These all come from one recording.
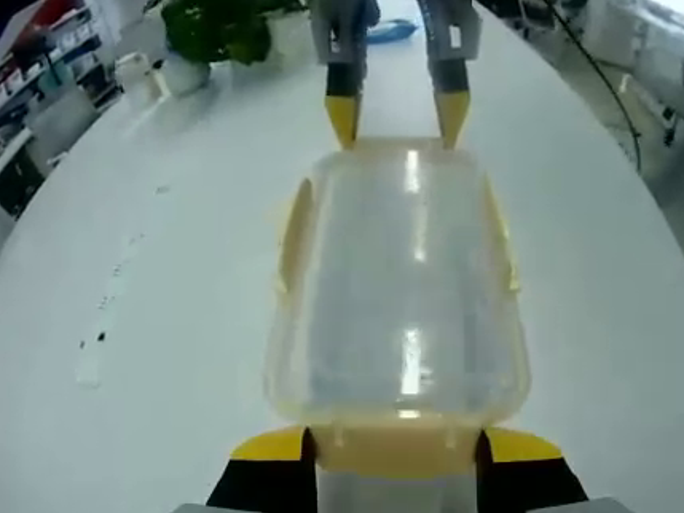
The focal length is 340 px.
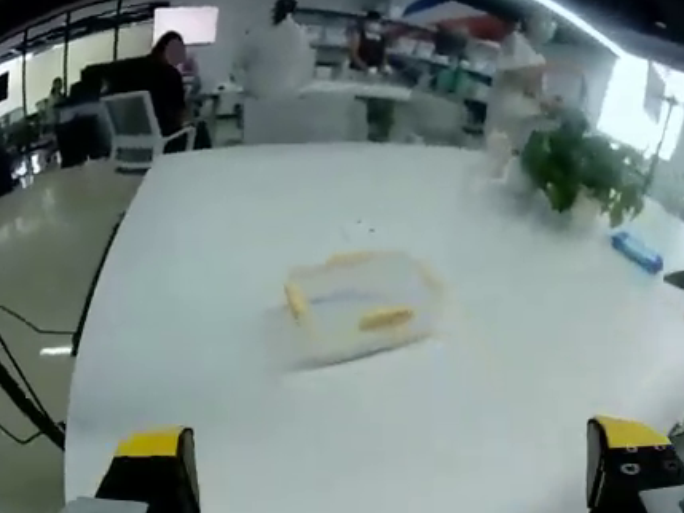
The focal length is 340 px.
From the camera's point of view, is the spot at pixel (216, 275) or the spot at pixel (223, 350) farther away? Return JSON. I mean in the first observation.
{"answer": "spot at pixel (216, 275)"}
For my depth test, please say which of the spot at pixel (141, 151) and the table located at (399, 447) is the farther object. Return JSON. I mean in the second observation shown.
{"answer": "spot at pixel (141, 151)"}
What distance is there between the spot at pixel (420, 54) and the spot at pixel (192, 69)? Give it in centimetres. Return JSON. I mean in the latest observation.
{"answer_cm": 349.5}
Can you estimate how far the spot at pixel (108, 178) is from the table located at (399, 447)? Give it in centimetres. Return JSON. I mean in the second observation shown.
{"answer_cm": 240.5}
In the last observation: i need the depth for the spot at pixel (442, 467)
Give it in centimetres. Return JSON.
{"answer_cm": 27.3}
